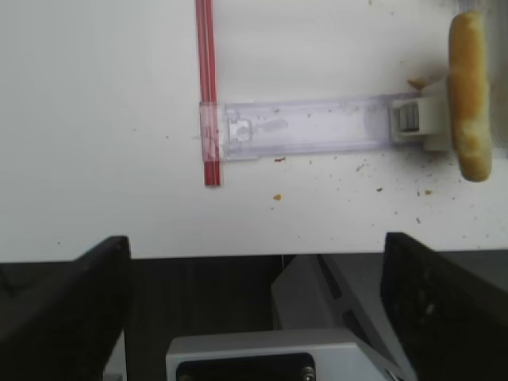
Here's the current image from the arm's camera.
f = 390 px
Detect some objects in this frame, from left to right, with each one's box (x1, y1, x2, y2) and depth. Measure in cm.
1. clear plastic strip: [201, 94, 416, 161], 25.5 cm
2. brown crumb: [407, 78, 429, 90], 25.0 cm

